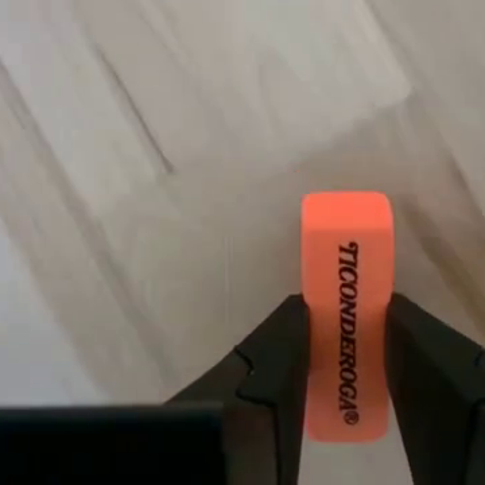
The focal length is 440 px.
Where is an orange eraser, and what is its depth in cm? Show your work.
Location: (346, 220)
Endpoints: (347, 193), (347, 441)
Apparent size = 441 - 193 = 248 px
Physical size ~ 5.6 cm
Distance from the camera = focal length * physical size / apparent size = 440 * 5.6 / 248 = 9.9 cm
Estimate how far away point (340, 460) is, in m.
0.122
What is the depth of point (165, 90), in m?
0.116
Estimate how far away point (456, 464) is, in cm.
6.6
